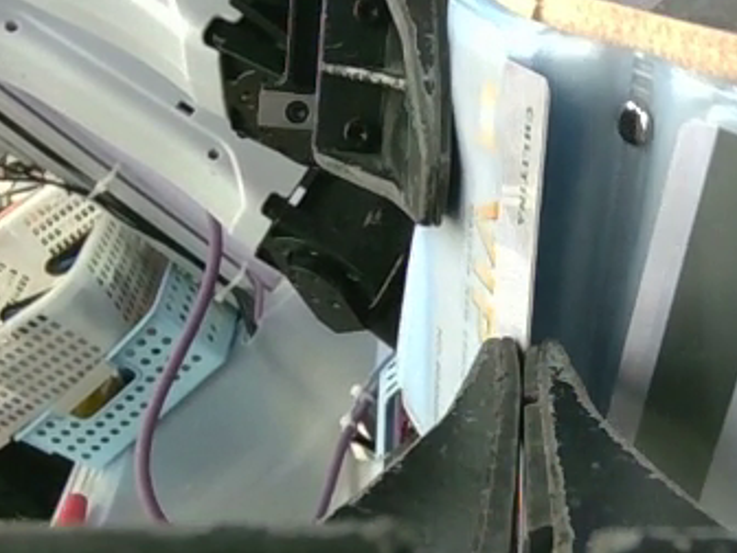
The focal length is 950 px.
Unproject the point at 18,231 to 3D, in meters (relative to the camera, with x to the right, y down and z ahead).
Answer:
(-0.374, -0.051, 1.121)

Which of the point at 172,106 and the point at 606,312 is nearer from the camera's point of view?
the point at 606,312

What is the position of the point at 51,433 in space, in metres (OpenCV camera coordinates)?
(-0.279, 0.141, 0.925)

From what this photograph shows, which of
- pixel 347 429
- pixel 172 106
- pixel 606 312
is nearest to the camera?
pixel 606 312

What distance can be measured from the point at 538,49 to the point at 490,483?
8.0 centimetres

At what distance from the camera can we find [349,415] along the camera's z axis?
2.063 ft

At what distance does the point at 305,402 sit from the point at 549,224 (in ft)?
1.906

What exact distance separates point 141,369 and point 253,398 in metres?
0.135

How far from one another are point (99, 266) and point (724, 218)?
774mm

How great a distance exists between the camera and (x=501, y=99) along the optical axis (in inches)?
5.97

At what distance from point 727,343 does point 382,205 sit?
38.3 cm

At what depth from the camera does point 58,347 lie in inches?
33.64

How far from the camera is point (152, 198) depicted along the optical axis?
2.872 ft

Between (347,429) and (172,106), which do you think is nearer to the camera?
(172,106)

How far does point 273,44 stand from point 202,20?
1.17 inches

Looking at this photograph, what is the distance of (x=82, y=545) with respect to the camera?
0.121 feet

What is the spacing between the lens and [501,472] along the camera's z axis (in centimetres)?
9.1

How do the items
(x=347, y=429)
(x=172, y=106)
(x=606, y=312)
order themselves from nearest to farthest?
(x=606, y=312) < (x=172, y=106) < (x=347, y=429)

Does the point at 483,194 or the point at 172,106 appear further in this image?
the point at 172,106

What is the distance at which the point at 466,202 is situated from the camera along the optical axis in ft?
0.557

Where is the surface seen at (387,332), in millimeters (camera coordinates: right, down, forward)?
(14, 31, 541)

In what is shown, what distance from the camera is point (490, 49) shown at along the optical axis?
15.7cm

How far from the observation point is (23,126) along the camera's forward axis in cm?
83.4
